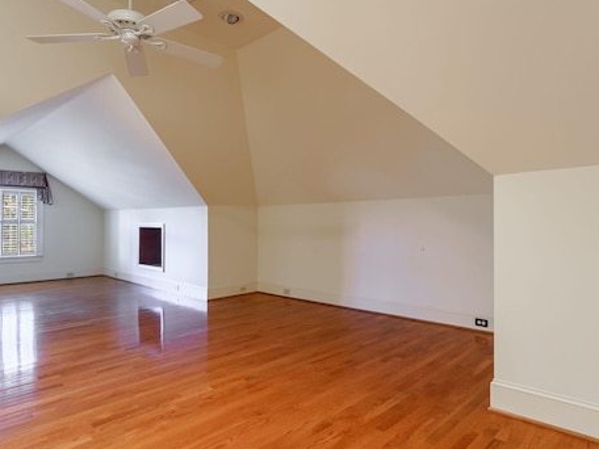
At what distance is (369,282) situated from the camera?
5.23 m

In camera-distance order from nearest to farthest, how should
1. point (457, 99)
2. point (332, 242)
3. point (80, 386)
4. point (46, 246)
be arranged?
point (457, 99) < point (80, 386) < point (332, 242) < point (46, 246)

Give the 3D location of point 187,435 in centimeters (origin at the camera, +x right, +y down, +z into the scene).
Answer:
(-63, 118, 222)

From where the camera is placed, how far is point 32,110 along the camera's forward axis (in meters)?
4.18

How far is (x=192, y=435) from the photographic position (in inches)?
87.3

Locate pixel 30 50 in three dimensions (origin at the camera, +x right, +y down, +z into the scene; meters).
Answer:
(-2.30, -1.49, 3.41)

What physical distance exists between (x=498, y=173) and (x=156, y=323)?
159 inches

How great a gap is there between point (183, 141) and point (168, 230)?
2516mm

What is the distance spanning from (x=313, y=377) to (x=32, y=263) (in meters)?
7.50

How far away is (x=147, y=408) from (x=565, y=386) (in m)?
2.54

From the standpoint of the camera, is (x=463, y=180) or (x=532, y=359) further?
(x=463, y=180)

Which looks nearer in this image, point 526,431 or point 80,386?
point 526,431

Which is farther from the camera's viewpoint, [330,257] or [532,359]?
[330,257]

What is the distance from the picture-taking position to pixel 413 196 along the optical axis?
4712 mm

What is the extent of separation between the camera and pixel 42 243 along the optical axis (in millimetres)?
8218

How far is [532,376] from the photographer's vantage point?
232 centimetres

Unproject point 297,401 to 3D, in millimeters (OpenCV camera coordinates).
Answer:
(-9, 1185, 2627)

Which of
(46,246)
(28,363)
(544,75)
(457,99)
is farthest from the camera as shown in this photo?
(46,246)

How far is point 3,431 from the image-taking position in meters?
2.30

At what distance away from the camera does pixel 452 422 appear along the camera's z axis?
7.58 feet

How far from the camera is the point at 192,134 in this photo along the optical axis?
4835 millimetres

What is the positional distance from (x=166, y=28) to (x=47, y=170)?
22.7 feet

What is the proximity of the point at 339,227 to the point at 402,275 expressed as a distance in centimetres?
118
